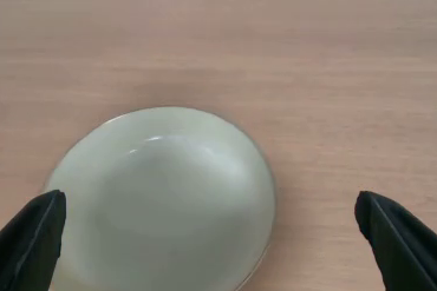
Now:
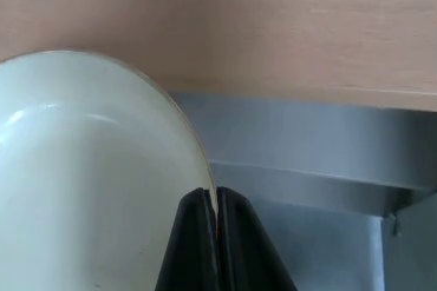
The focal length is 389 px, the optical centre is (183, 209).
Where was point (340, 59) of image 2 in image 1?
out of view
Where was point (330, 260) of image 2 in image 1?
out of view
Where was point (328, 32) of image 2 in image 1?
out of view
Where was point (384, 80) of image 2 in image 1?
out of view
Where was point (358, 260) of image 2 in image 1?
out of view
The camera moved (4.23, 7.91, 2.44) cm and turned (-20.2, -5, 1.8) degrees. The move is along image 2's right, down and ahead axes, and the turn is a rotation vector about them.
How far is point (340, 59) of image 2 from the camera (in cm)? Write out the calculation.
Same point in image 1: out of view, so can't triangulate
Depth by eye ~ 18.4 cm
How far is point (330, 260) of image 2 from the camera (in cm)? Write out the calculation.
Same point in image 1: out of view, so can't triangulate
Depth by eye ~ 90.3 cm
